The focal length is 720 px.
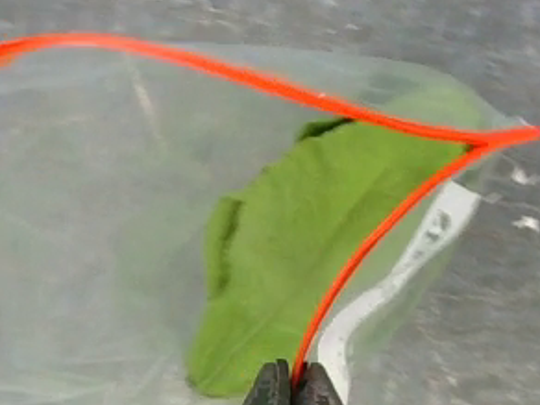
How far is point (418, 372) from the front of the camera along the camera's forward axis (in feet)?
1.240

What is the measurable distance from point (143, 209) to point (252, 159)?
0.240 ft

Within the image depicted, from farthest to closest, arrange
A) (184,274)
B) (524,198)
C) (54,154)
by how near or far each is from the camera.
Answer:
1. (54,154)
2. (184,274)
3. (524,198)

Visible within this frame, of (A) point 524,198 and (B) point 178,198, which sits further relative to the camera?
(B) point 178,198

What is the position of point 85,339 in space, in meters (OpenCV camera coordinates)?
(-0.112, 0.084, 0.437)

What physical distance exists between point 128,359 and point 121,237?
0.240ft

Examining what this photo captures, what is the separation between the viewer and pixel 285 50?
0.418 metres

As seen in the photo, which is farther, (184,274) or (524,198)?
(184,274)

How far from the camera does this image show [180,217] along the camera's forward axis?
427 millimetres

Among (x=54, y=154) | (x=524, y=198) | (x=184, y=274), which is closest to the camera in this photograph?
(x=524, y=198)

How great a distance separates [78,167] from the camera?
1.475 feet

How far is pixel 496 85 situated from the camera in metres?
0.382

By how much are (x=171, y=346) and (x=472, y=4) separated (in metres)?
0.252

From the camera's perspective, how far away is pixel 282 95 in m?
0.415

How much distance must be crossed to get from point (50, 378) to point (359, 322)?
0.644 ft

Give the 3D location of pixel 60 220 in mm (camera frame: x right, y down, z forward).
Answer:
(-128, 12, 450)

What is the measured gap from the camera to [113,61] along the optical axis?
449 mm

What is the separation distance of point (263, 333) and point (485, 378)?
0.119m

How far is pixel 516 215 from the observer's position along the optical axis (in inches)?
14.64

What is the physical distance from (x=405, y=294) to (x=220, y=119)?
14.6 cm

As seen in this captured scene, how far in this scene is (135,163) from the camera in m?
0.439

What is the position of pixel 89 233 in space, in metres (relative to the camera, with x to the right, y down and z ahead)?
(-0.109, 0.020, 0.444)
